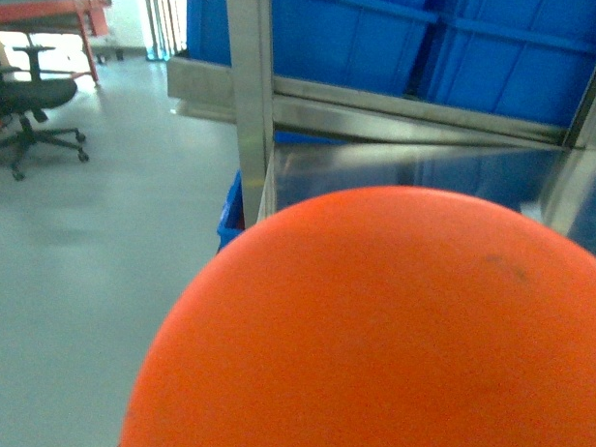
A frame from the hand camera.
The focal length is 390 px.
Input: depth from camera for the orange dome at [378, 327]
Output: The orange dome at [378, 327] sits about 6.6 centimeters away.
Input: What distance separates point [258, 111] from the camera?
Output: Around 68.6 centimeters.
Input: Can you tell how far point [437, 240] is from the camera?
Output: Around 7.7 centimeters.
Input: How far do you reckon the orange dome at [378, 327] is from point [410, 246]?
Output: My estimate is 1.9 centimeters.
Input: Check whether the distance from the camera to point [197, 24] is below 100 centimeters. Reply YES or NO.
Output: YES
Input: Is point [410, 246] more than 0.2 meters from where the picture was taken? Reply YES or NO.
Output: NO
